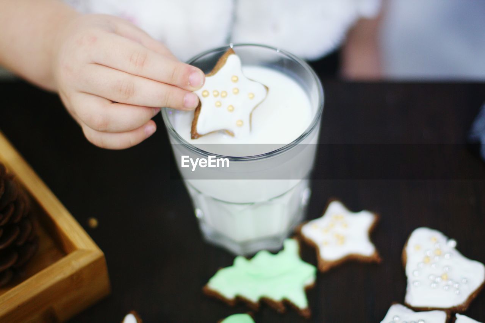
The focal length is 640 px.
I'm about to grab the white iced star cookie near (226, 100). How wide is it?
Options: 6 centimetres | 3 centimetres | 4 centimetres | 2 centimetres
4 centimetres
